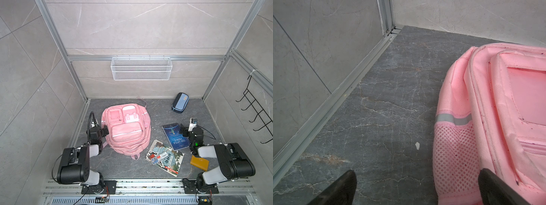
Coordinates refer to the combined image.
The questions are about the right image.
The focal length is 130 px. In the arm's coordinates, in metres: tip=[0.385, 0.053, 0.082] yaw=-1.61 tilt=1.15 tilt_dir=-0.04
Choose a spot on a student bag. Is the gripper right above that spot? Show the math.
Student bag: at (530, 116)
Going straight down, the gripper lands at: (417, 193)
Gap right in the picture ≈ 0.134 m
Gap up in the picture ≈ 0.063 m
Picture right, in the arm's axes = (cos(yaw), sin(yaw)) = (cos(-1.61), sin(-1.61)) = (-0.039, -0.999)
Picture up, in the arm's axes = (-sin(yaw), cos(yaw)) = (0.999, -0.039)
Move = gap right × picture right + gap up × picture up = 0.134 × (-0.039, -0.999) + 0.063 × (0.999, -0.039) = (0.058, -0.136) m
New position = tip + move = (0.385, 0.053) + (0.058, -0.136) = (0.443, -0.083) m
Distance to move = √(0.058² + (-0.136)²) = 0.148 m
Lined up (within 0.02 m)? 0.148 ≥ 0.02, so no
